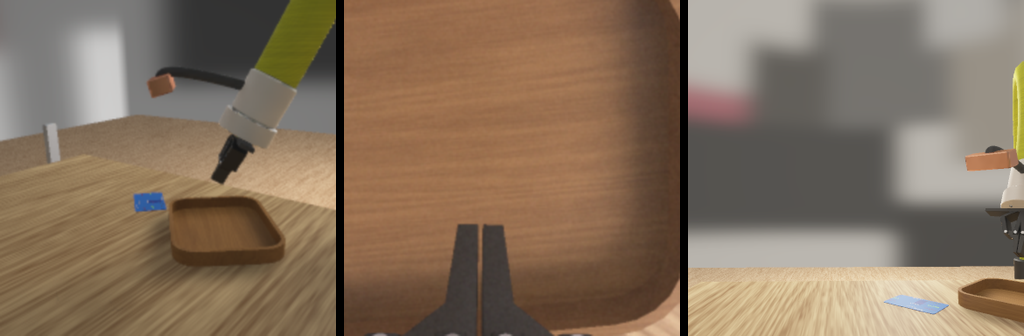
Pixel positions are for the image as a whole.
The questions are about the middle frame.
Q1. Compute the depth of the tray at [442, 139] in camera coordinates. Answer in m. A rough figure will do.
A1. About 0.21m.

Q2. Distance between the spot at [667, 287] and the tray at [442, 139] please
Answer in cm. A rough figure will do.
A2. About 11cm.

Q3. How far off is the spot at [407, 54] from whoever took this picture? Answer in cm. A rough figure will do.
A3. About 19cm.

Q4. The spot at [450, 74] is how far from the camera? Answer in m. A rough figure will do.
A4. About 0.20m.

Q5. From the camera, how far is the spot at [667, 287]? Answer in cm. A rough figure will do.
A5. About 22cm.

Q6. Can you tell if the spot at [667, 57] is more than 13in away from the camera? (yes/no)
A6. No.

